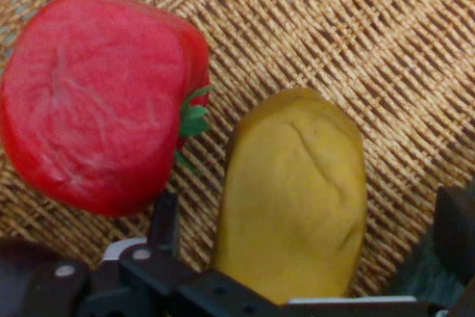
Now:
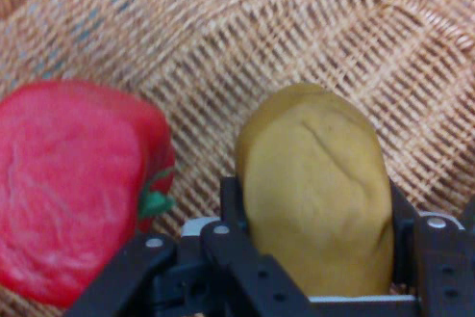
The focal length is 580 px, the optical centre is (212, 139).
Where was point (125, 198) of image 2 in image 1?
[168, 105]
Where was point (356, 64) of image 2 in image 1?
[391, 4]
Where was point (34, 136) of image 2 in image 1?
[78, 39]
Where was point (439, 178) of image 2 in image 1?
[469, 120]
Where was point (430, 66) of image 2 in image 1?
[465, 9]
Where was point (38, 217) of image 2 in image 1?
[82, 118]
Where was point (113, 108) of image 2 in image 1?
[158, 17]
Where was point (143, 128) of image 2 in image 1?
[187, 41]
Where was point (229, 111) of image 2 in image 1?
[261, 44]
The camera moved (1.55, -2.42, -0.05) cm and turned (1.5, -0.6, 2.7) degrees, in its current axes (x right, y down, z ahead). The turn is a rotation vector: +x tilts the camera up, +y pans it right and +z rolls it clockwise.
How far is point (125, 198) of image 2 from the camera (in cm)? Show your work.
Same point in image 1: (168, 105)
Lens distortion: small
Corrected for the turn = (168, 105) rotated by (-1.5, 0.6, -2.7) degrees = (173, 122)
Parallax in y = 122 - 198 = -76 px
Pixels from centre = 122 - 139 = -17 px
Depth = (focal length · move down - pixels from centre · move ahead) / parallax = (580 · (-2.42) - (-17) · (-0.05)) / (-76) = (-1403.6 - 0.85) / (-76) = -1404.45 / (-76) = 18.5 cm
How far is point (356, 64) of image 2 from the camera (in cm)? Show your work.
Same point in image 1: (391, 4)
Lens distortion: small
Corrected for the turn = (391, 4) rotated by (-1.5, 0.6, -2.7) degrees = (390, 11)
Parallax in y = 11 - 64 = -53 px
Pixels from centre = 11 - 139 = -128 px
Depth = (focal length · move down - pixels from centre · move ahead) / parallax = (580 · (-2.42) - (-128) · (-0.05)) / (-53) = (-1403.6 - 6.4) / (-53) = -1410 / (-53) = 26.6 cm
